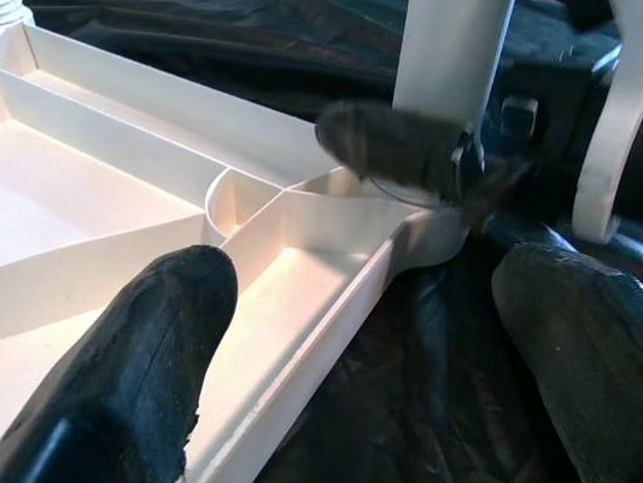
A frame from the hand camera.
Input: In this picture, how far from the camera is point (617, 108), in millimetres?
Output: 128 mm
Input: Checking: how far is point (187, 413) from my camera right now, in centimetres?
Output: 7.6 cm
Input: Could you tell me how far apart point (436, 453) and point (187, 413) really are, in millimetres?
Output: 110 mm
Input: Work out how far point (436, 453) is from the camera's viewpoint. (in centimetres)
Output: 16.0 cm
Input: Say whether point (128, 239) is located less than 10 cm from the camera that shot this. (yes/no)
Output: no
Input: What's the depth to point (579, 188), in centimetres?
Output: 13.9 cm
